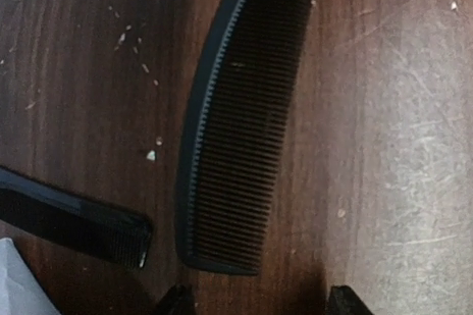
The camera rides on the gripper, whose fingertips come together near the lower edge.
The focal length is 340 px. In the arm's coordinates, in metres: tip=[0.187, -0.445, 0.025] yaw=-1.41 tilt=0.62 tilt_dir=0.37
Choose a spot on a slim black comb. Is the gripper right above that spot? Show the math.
Slim black comb: at (102, 231)
Going straight down, the gripper lands at: (267, 289)
Gap right in the picture ≈ -0.062 m
Gap up in the picture ≈ 0.016 m
Picture right, in the arm's axes = (cos(yaw), sin(yaw)) = (cos(-1.41), sin(-1.41)) = (0.160, -0.987)
Picture up, in the arm's axes = (-sin(yaw), cos(yaw)) = (0.987, 0.160)
Move = gap right × picture right + gap up × picture up = -0.062 × (0.160, -0.987) + 0.016 × (0.987, 0.160) = (0.006, 0.064) m
Target = tip + move = (0.187, -0.445) + (0.006, 0.064) = (0.193, -0.381) m
Distance to move = √(0.006² + 0.064²) = 0.064 m
Lined up (within 0.02 m)? 0.064 ≥ 0.02, so no
